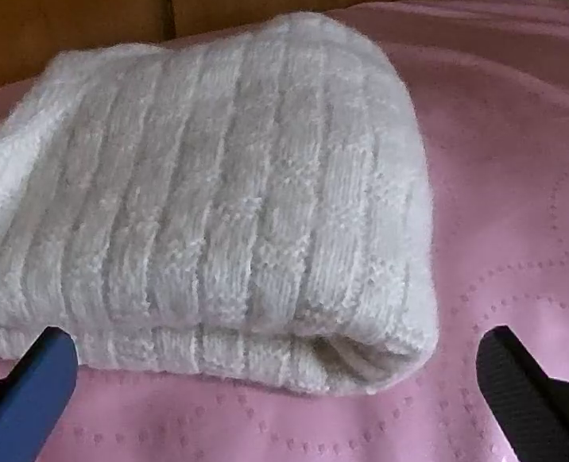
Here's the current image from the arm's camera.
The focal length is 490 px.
measured distance pixel (342, 384) to pixel (222, 460) (millimeters): 53
measured distance pixel (92, 1) to pixel (462, 425) (millimeters): 501
measured distance pixel (232, 387) to pixel (30, 386) (millimeters): 109
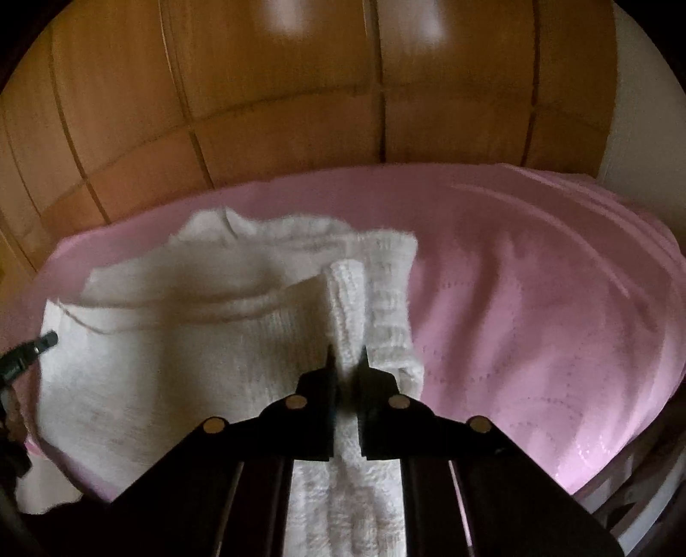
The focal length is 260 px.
measured distance pixel (368, 468) to pixel (297, 103) (millimeters): 503
measured distance pixel (128, 305) to pixel (137, 322) (millimeters): 41
measured distance pixel (160, 324) to pixel (445, 84) (millimeters): 559
